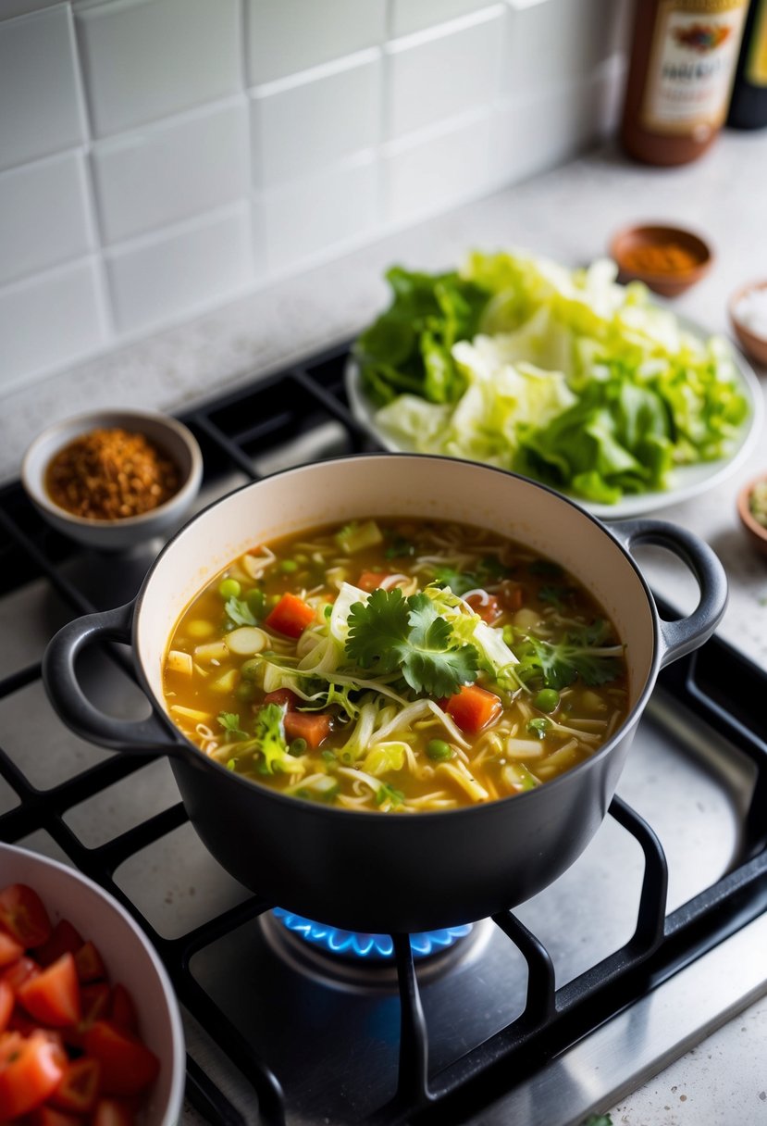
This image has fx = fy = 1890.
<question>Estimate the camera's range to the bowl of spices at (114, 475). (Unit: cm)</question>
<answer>101.7</answer>
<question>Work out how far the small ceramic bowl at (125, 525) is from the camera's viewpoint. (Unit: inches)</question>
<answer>39.3</answer>
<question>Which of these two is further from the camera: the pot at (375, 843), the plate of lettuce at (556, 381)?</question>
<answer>plate of lettuce</answer>
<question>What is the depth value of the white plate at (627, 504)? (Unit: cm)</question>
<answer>106.5</answer>
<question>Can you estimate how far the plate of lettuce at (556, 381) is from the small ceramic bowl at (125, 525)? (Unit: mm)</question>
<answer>271</answer>
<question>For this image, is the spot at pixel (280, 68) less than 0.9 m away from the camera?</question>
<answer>No.</answer>
